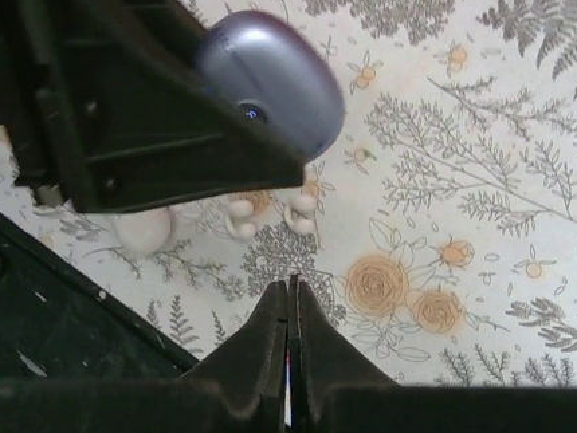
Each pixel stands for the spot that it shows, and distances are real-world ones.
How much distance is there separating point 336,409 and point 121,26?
0.155m

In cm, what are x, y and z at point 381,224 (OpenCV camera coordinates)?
(6.2, 0.5, 34.8)

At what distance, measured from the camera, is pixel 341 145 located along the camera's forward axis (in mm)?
363

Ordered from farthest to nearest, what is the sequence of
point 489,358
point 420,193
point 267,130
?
1. point 420,193
2. point 489,358
3. point 267,130

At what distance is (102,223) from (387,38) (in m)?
0.247

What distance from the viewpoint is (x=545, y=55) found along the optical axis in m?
0.340

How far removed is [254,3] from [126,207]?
25.6 cm

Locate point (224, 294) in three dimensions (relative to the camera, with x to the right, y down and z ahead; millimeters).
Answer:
(-44, 54, 366)

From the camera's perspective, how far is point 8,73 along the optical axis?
166 mm

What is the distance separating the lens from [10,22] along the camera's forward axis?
0.530ft

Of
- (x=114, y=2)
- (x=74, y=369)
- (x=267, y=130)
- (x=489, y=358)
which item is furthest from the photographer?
(x=74, y=369)

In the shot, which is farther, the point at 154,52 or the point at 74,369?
the point at 74,369

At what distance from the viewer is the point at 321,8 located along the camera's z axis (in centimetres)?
38.3

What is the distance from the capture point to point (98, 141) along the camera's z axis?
0.602ft

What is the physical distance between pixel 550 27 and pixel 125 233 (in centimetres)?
31.6

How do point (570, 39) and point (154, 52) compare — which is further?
point (570, 39)

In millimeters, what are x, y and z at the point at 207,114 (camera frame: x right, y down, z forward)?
(-28, -36, 186)

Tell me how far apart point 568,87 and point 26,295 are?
1.360 feet

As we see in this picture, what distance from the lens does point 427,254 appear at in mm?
338

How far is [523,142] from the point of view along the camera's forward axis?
335 millimetres

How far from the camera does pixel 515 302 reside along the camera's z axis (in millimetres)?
321

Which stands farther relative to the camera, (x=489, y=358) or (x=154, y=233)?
(x=154, y=233)

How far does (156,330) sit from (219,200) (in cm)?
10.3
